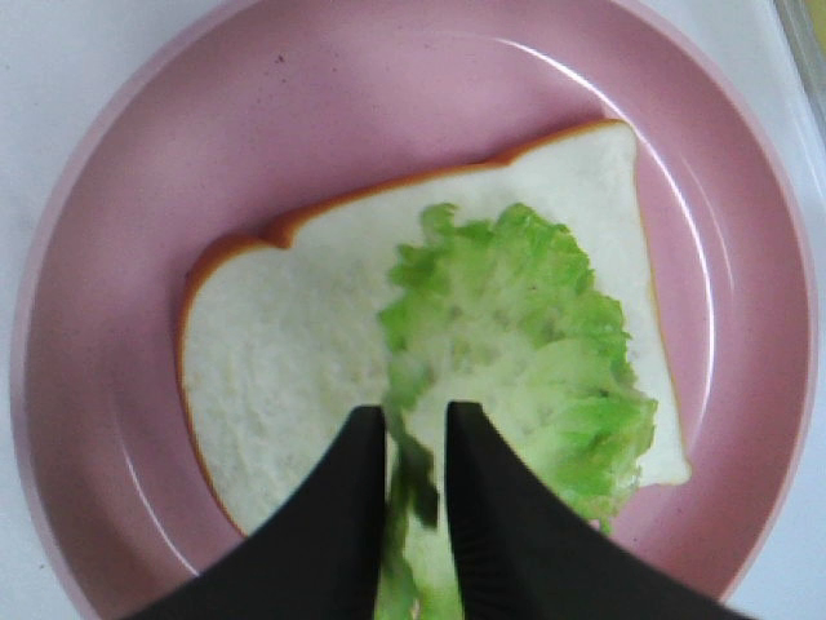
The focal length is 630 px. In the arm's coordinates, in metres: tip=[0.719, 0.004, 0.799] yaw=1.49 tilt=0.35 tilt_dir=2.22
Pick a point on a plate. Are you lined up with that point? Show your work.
Plate: pixel (116, 258)
Where the gripper would land: (367, 391)
Offset right in the image ≈ -0.058 m
Offset up in the image ≈ 0.031 m
Image right, in the arm's axes = (cos(yaw), sin(yaw)) = (cos(1.49), sin(1.49)) = (0.081, 0.997)
Image up, in the arm's axes = (-sin(yaw), cos(yaw)) = (-0.997, 0.081)
Move = offset right × image right + offset up × image up = -0.058 × (0.081, 0.997) + 0.031 × (-0.997, 0.081) = (-0.036, -0.055) m
Goal = tip + move = (0.719, 0.004) + (-0.036, -0.055) = (0.683, -0.051) m
Length of the move = √((-0.036)² + (-0.055)²) = 0.066 m
Lined up (within 0.02 m)? 0.066 ≥ 0.02, so no
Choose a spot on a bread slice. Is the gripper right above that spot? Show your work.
Bread slice: pixel (284, 349)
Where the gripper would land: (367, 391)
Offset right in the image ≈ -0.020 m
Offset up in the image ≈ 0.011 m
Image right, in the arm's axes = (cos(yaw), sin(yaw)) = (cos(1.49), sin(1.49)) = (0.081, 0.997)
Image up, in the arm's axes = (-sin(yaw), cos(yaw)) = (-0.997, 0.081)
Move = offset right × image right + offset up × image up = -0.020 × (0.081, 0.997) + 0.011 × (-0.997, 0.081) = (-0.013, -0.019) m
Goal = tip + move = (0.719, 0.004) + (-0.013, -0.019) = (0.706, -0.015) m
Length of the move = √((-0.013)² + (-0.019)²) = 0.023 m
Lined up (within 0.02 m)? 0.023 ≥ 0.02, so no
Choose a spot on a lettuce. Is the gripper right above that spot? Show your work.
Lettuce: pixel (516, 336)
Where the gripper would land: (367, 391)
Offset right in the image ≈ 0.037 m
Offset up in the image ≈ 0.013 m
Image right, in the arm's axes = (cos(yaw), sin(yaw)) = (cos(1.49), sin(1.49)) = (0.081, 0.997)
Image up, in the arm's axes = (-sin(yaw), cos(yaw)) = (-0.997, 0.081)
Move = offset right × image right + offset up × image up = 0.037 × (0.081, 0.997) + 0.013 × (-0.997, 0.081) = (-0.010, 0.038) m
Goal = tip + move = (0.719, 0.004) + (-0.010, 0.038) = (0.709, 0.042) m
Length of the move = √((-0.010)² + 0.038²) = 0.039 m
Lined up (within 0.02 m)? 0.039 ≥ 0.02, so no
